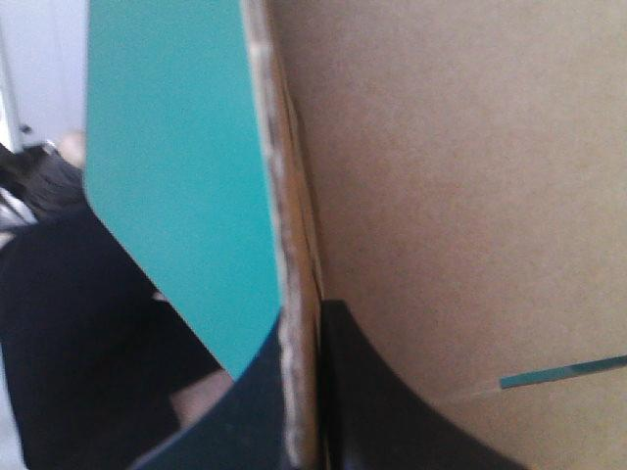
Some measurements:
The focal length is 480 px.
[request] Find the real distance, not the image one, between the point at (278, 392) and the point at (479, 454). Round it.
[reply] about 3cm
[request] Estimate the distance from the camera to the point at (389, 433). Round it.
[reply] about 7cm
[request] what depth is the point at (278, 392) at
Round it.
[reply] about 8cm
[request] Tell me how far into the scene the point at (363, 405) sits, measured from the camera. Round it.
[reply] about 7cm
[request] distance camera the point at (223, 447)
Round it.
[reply] about 6cm
